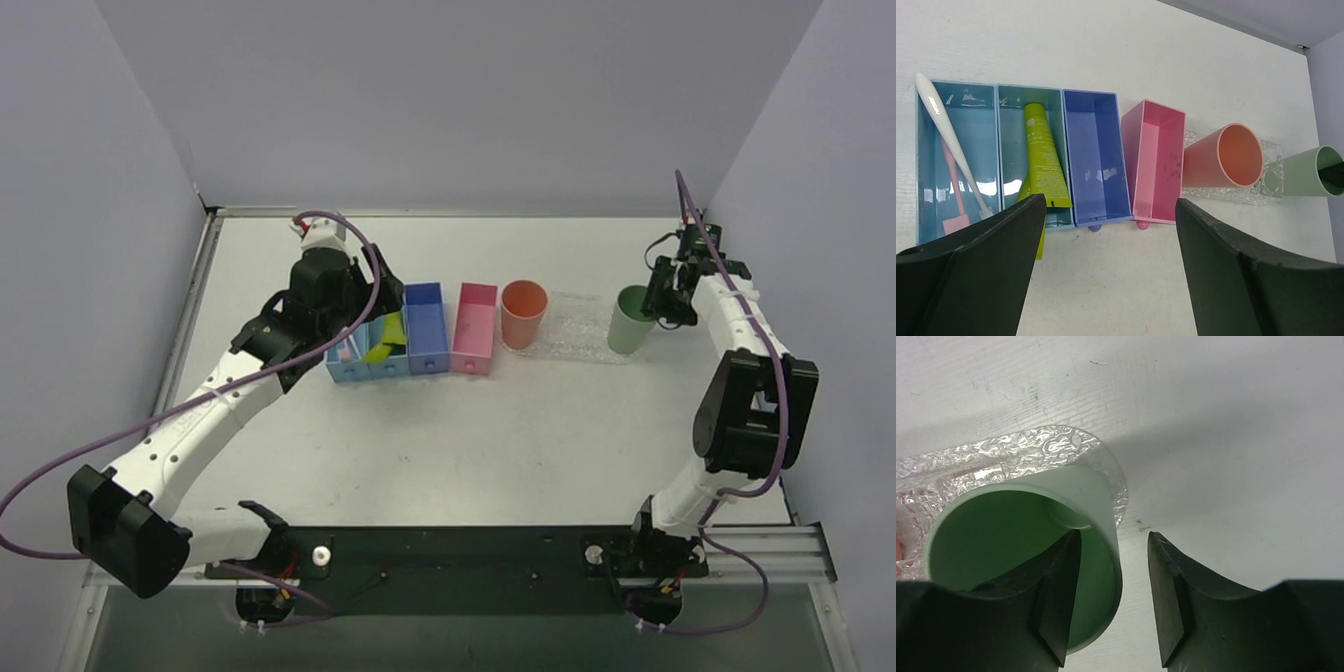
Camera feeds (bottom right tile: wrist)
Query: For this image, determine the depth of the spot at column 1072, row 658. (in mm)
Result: The estimated depth of the spot at column 1072, row 658 from the camera is 300mm.
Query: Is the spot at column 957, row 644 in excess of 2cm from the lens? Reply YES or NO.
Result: YES
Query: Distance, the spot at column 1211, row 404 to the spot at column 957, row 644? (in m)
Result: The spot at column 1211, row 404 and the spot at column 957, row 644 sit about 0.222m from each other.
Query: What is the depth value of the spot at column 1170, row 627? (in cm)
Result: The depth of the spot at column 1170, row 627 is 9.0cm.
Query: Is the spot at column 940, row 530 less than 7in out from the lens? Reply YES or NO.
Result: YES
